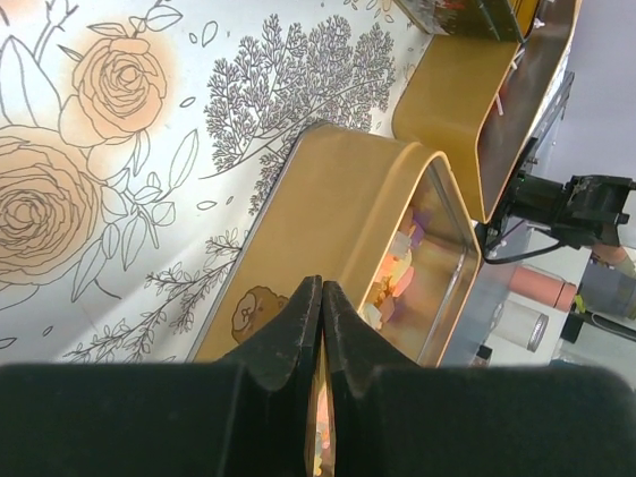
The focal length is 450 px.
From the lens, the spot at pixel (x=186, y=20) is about 0.13 meters away.
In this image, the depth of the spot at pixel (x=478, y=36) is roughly 0.23 meters.
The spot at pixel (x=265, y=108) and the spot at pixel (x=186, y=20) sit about 0.05 meters from each other.
